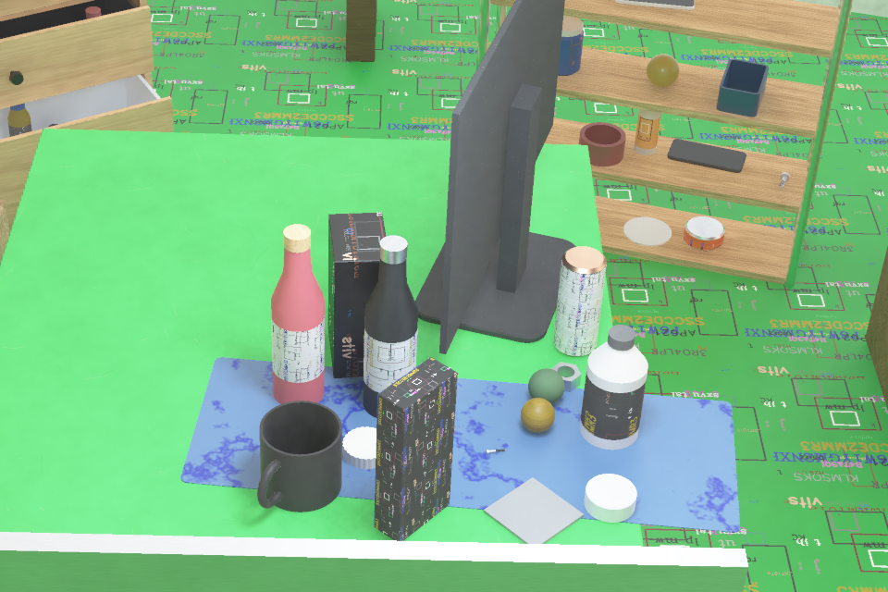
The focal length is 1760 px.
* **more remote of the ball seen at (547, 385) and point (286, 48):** point (286, 48)
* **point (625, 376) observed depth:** 2.0 m
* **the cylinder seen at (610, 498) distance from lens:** 1.9 m
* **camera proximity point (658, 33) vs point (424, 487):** point (424, 487)
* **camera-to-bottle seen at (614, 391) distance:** 2.0 m
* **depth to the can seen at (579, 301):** 2.1 m
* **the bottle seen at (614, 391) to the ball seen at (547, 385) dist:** 0.1 m
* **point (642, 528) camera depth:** 3.1 m
